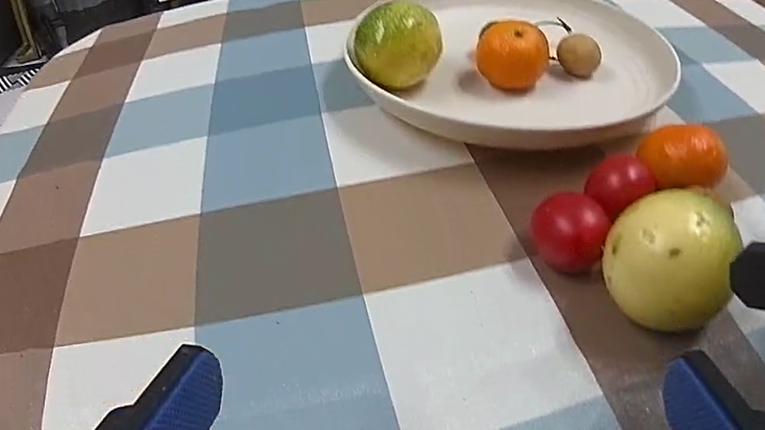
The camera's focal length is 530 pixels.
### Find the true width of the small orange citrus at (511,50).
4.1 cm.

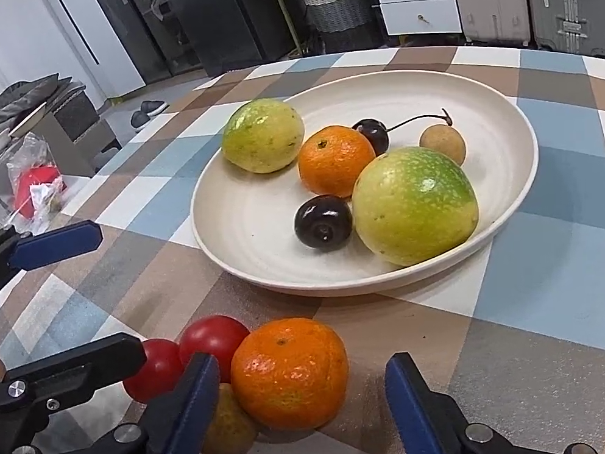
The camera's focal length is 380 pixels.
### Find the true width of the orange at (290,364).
3.9 cm.

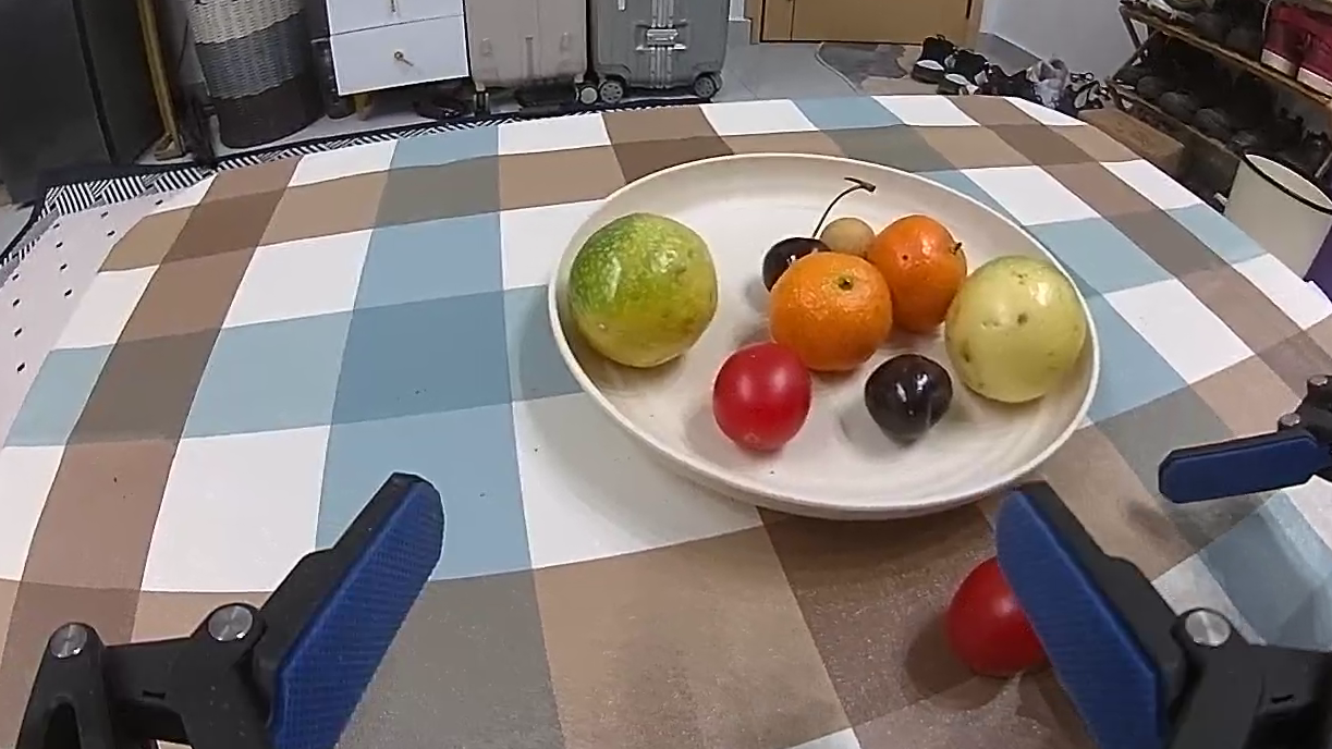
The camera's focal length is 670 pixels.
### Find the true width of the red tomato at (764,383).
2.9 cm.

